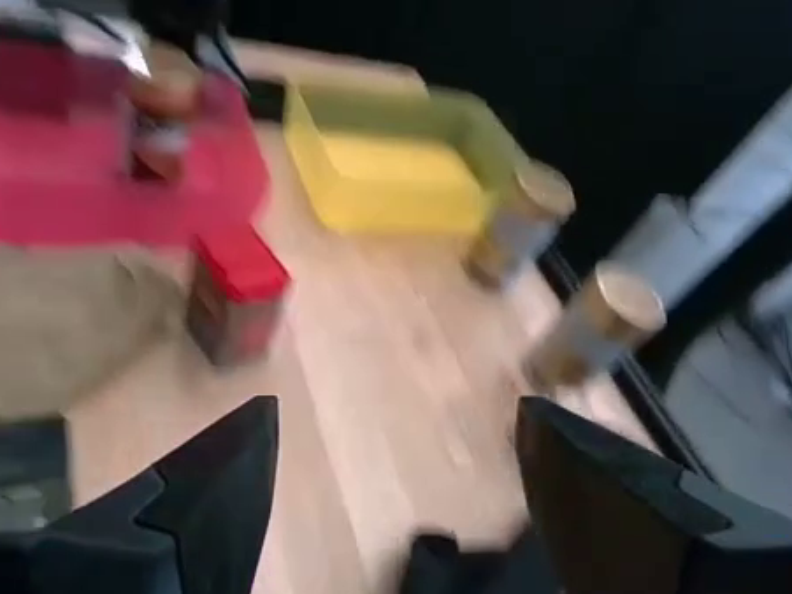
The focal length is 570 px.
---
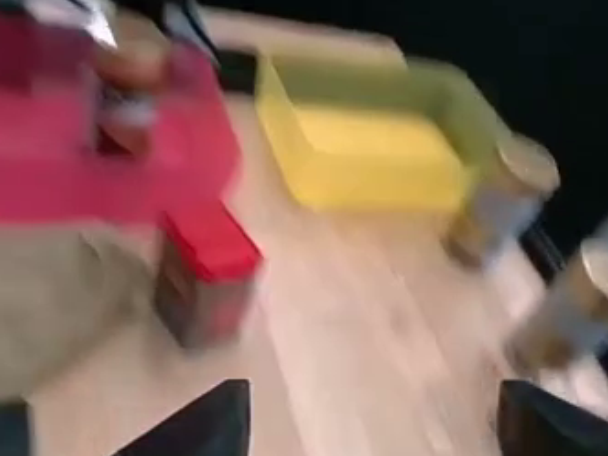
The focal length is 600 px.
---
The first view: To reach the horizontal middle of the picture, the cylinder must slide left.
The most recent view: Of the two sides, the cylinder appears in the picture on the right.
